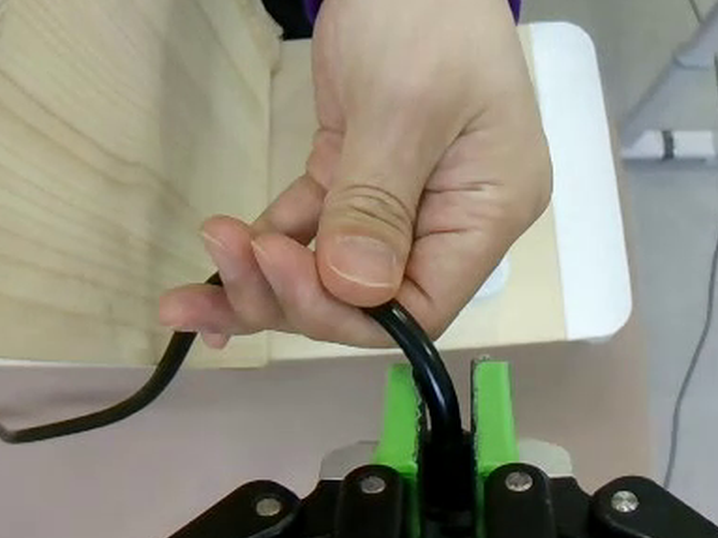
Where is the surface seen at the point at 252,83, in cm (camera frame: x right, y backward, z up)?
(-5.9, -35.6, 10.0)

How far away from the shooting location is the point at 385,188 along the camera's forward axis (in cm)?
15.7

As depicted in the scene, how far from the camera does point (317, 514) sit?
105mm

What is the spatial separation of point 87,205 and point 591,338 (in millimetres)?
290

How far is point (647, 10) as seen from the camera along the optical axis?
1.397 meters

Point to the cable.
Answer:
(424, 377)

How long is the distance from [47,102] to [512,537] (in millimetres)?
138

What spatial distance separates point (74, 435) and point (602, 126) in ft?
1.340

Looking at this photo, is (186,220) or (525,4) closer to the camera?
(186,220)

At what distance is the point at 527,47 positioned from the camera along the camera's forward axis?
0.399 metres

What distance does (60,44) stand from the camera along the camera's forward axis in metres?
0.153

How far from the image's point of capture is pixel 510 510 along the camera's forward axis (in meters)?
0.097

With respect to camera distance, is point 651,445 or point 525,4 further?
point 525,4

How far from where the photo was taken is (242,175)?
13.50 inches

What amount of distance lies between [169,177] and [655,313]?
126.3 centimetres

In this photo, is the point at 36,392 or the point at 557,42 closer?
the point at 557,42

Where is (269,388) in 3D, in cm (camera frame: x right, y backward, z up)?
(-5.9, -43.3, -7.8)

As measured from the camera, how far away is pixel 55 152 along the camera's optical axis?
0.504ft
